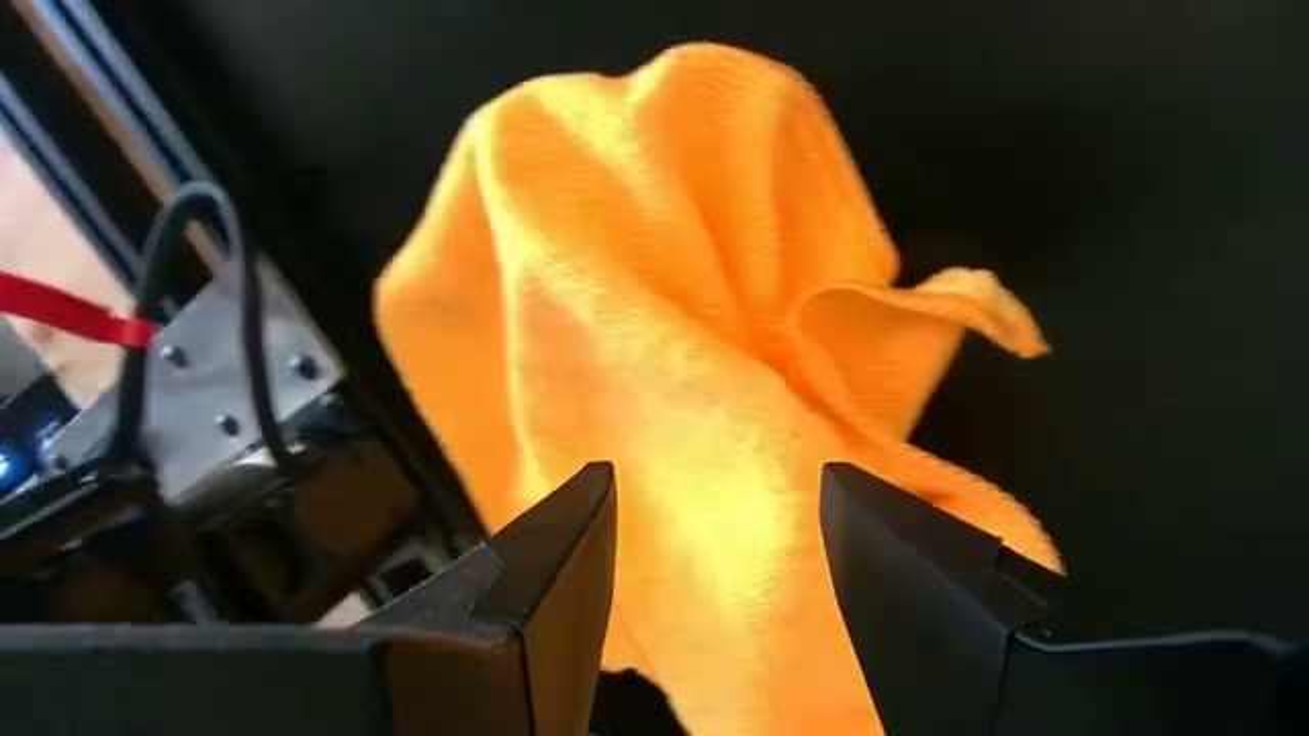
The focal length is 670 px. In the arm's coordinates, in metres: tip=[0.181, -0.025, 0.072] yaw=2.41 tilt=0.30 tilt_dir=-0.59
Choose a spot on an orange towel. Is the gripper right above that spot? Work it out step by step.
Orange towel: pixel (696, 287)
Where the gripper would land: (761, 395)
Error right in the image ≈ -0.018 m
Error up in the image ≈ 0.019 m
Image right, in the arm's axes = (cos(yaw), sin(yaw)) = (cos(2.41), sin(2.41)) = (-0.744, 0.668)
Image up, in the arm's axes = (-sin(yaw), cos(yaw)) = (-0.668, -0.744)
Move = error right × image right + error up × image up = -0.018 × (-0.744, 0.668) + 0.019 × (-0.668, -0.744) = (0.001, -0.026) m
New position = tip + move = (0.181, -0.025) + (0.001, -0.026) = (0.182, -0.051) m
Distance to move = √(0.001² + (-0.026)²) = 0.026 m
Lined up (within 0.02 m)? 0.026 ≥ 0.02, so no
